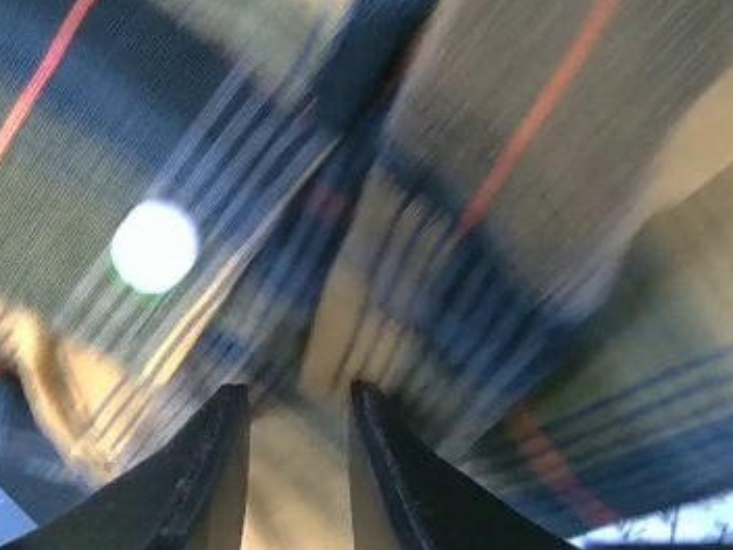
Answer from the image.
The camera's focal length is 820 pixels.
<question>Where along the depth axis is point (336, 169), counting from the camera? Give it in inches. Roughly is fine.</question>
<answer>5 inches.</answer>
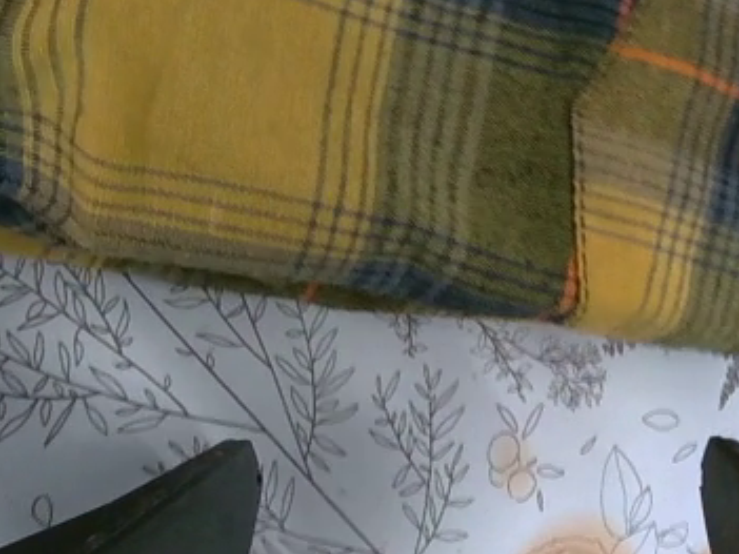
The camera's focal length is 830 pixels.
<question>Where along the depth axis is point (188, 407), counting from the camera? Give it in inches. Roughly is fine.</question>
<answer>7 inches.</answer>
